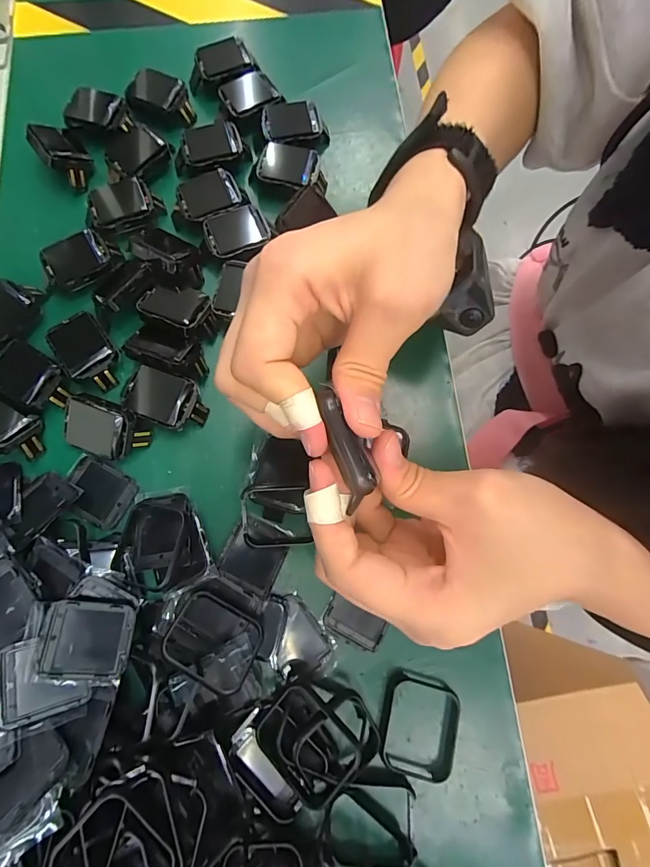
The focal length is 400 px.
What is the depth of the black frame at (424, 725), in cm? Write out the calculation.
Endpoints: (421, 673), (421, 780)
Physical span ~ 5.5 cm
Span in pixels = 780 - 673 = 107 px
Depth = focal length * physical span / span in pixels = 400 * 5.5 / 107 = 20.6 cm
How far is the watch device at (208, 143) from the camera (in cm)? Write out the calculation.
Endpoints: (181, 155), (240, 135)
Physical span ~ 4.4 cm
Span in pixels = sqrt((240 - 181)**2 + (155 - 135)**2) = 62 px
Depth = focal length * physical span / span in pixels = 400 * 4.4 / 62 = 28.4 cm
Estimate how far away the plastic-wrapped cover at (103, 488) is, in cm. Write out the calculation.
Endpoints: (70, 473), (127, 511)
Physical span ~ 4.1 cm
Span in pixels = sqrt((127 - 70)**2 + (511 - 473)**2) = 69 px
Depth = focal length * physical span / span in pixels = 400 * 4.1 / 69 = 23.8 cm
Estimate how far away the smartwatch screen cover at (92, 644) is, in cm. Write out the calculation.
Endpoints: (39, 638), (132, 638)
Physical span ~ 4.5 cm
Span in pixels = 132 - 39 = 93 px
Depth = focal length * physical span / span in pixels = 400 * 4.5 / 93 = 19.4 cm
